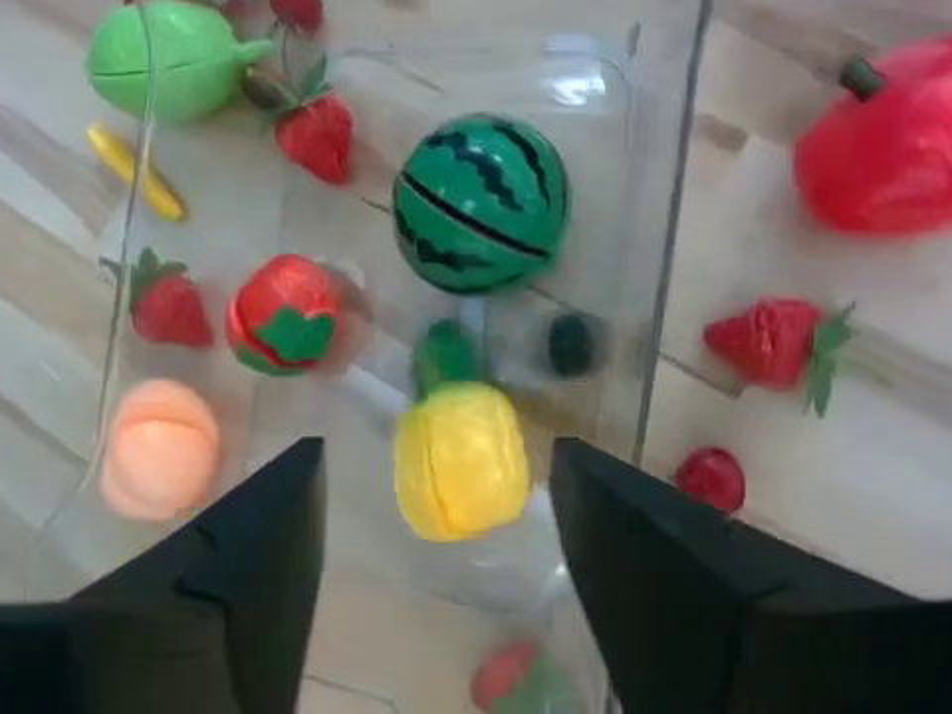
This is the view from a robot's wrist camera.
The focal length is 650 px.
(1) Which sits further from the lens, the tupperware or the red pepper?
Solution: the tupperware
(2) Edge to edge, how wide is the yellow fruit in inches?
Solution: ~1.9 inches
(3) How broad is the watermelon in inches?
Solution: ~2.2 inches
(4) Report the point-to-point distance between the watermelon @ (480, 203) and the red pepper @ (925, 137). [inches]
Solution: ~4.8 inches
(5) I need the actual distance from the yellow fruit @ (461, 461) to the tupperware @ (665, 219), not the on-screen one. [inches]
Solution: ~4.8 inches
